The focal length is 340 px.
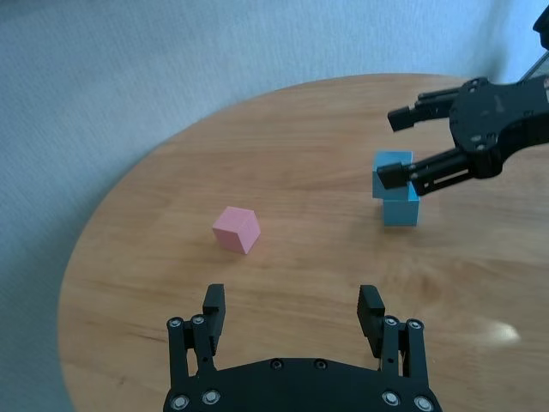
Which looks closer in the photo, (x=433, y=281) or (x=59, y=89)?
(x=433, y=281)

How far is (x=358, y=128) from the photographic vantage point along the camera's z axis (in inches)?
17.51

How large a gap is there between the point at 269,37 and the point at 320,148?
0.998 feet

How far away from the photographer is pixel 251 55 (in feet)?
1.956

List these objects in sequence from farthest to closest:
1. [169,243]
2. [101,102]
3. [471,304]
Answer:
1. [101,102]
2. [169,243]
3. [471,304]

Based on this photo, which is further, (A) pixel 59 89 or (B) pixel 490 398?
(A) pixel 59 89

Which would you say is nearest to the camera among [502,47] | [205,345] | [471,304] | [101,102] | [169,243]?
[205,345]

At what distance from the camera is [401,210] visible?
0.293 m

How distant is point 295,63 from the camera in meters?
0.672

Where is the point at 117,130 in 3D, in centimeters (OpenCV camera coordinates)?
(-22.2, -11.4, 48.6)

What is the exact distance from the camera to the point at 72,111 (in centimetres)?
43.8

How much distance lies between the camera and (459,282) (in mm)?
252

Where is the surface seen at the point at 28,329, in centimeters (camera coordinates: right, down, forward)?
(-35.9, 17.8, 49.5)

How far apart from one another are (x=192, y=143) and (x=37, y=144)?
0.654ft

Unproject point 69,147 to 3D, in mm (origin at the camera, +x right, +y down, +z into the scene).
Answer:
(-272, -84, 450)

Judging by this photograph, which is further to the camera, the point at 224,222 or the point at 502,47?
the point at 502,47

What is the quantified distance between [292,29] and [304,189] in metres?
0.414

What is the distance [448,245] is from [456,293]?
47 millimetres

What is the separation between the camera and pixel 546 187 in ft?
0.991

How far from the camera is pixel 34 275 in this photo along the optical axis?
47.6cm

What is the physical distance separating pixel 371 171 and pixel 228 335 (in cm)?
23.0

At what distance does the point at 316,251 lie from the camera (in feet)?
0.994

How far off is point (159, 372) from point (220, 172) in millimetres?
253
